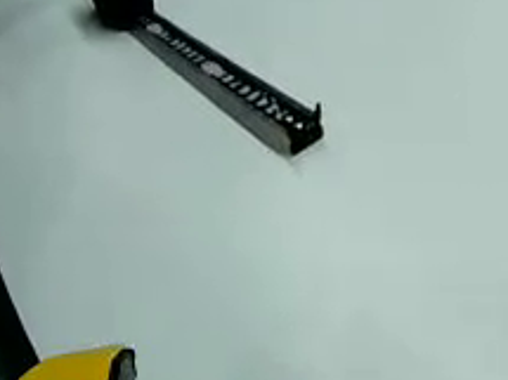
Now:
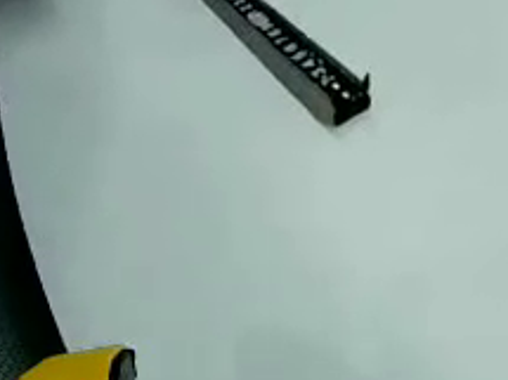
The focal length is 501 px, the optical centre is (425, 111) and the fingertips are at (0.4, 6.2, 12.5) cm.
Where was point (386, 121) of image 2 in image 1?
[343, 153]
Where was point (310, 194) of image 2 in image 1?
[273, 224]
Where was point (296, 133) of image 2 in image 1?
[255, 168]
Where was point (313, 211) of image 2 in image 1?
[278, 235]
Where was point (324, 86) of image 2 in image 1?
[279, 120]
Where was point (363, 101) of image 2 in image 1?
[316, 131]
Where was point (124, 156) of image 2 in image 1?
[92, 199]
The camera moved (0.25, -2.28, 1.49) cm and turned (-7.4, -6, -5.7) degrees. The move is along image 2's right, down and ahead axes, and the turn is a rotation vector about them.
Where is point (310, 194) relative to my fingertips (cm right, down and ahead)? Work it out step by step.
Same point in image 1: (273, 224)
Lens distortion: small
With the camera's turn undone = (273, 224) rotated by (7.4, 6, 5.7) degrees = (324, 143)
Shift in y = 143 - 194 = -51 px
Pixels from centre = 143 - 111 = 32 px
Depth = (focal length * move down - pixels from centre * move ahead) / shift = (501 * (-2.28) - 32 * 1.49) / (-51) = (-1142.28 - 47.68) / (-51) = -1189.96 / (-51) = 23.3 cm
Right of the camera: about -5.5 cm
Down from the camera: about 4.0 cm
From the fingertips = (right, down, depth) - fingertips = (-5.5, 4.0, 23.3) - (0.4, 6.2, 12.5) = (-5.9, -2.2, 10.8) cm
Between the fingers? no
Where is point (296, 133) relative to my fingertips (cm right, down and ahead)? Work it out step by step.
Same point in image 1: (255, 168)
Lens distortion: small
With the camera's turn undone = (255, 168) rotated by (7.4, 6, 5.7) degrees = (311, 88)
Shift in y = 88 - 133 = -45 px
Pixels from centre = 88 - 111 = -23 px
Depth = (focal length * move down - pixels from centre * move ahead) / shift = (501 * (-2.28) - (-23) * 1.49) / (-45) = (-1142.28 - (-34.27)) / (-45) = -1108.01 / (-45) = 24.6 cm
Right of the camera = (x - centre x) * depth / focal length = (296 - 425) * 24.6 / 501 = -6.3 cm
Down from the camera = (y - centre y) * depth / focal length = (133 - 111) * 24.6 / 501 = 1.1 cm
From the fingertips = (right, down, depth) - fingertips = (-6.3, 1.1, 24.6) - (0.4, 6.2, 12.5) = (-6.7, -5.1, 12.1) cm
Between the fingers? no
